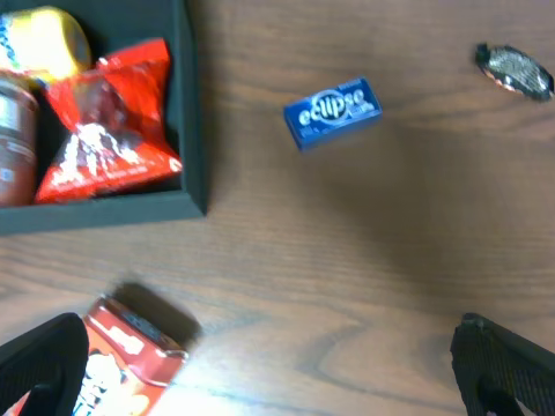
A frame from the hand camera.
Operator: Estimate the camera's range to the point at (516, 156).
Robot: It's roughly 13.6 in from the lens.
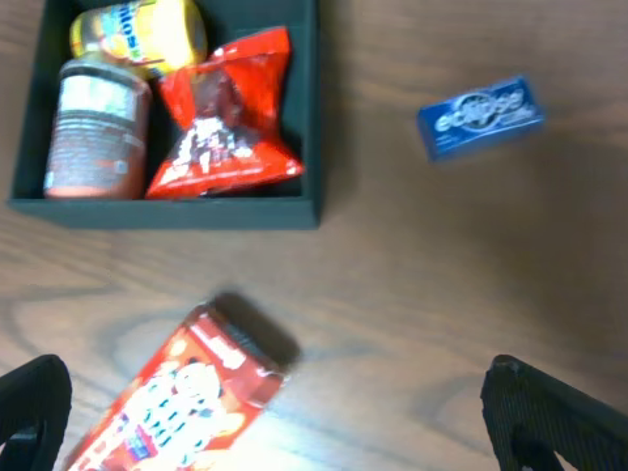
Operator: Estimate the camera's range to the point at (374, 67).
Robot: It's roughly 13.7 in from the lens.
